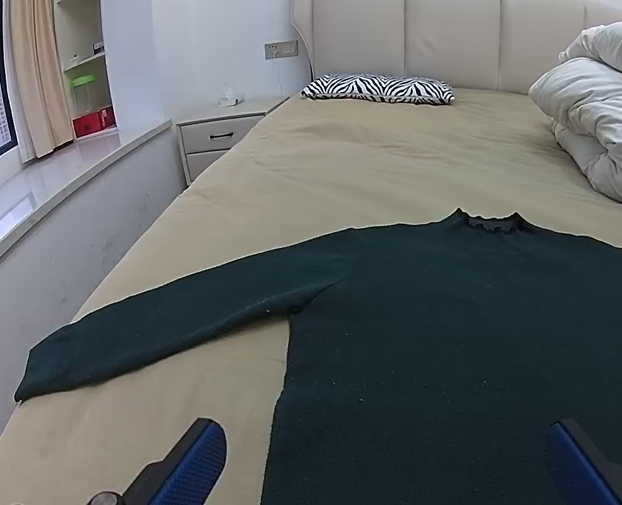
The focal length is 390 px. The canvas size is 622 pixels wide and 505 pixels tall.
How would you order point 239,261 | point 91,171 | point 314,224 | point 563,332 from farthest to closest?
point 91,171 → point 314,224 → point 239,261 → point 563,332

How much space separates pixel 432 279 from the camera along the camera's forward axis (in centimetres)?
40.6

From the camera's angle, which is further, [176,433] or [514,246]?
[514,246]

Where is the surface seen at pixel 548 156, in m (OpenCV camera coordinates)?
(0.587, -0.267, 0.835)

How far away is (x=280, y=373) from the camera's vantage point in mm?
316

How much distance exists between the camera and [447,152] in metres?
0.82

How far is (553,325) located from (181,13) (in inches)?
83.99

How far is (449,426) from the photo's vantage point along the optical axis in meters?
0.25

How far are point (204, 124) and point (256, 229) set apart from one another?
1454 millimetres

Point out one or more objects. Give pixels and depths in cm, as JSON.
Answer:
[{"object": "zebra-print pillow", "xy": [375, 89], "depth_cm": 142.0}, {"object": "nightstand", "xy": [218, 128], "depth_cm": 179.0}, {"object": "dark green long-sleeved sweater", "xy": [445, 363], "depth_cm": 30.2}, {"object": "beige bed", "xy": [382, 165], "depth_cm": 73.2}]

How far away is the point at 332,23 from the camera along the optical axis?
1.62 m

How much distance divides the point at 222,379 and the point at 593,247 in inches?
19.39

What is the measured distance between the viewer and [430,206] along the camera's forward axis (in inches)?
22.37

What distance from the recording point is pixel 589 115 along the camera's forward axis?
62.2 centimetres

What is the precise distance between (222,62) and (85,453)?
6.766 ft

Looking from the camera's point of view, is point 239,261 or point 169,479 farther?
point 239,261

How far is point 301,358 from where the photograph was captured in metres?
0.33

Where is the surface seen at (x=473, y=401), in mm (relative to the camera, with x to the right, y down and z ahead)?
(124, 115, 265)
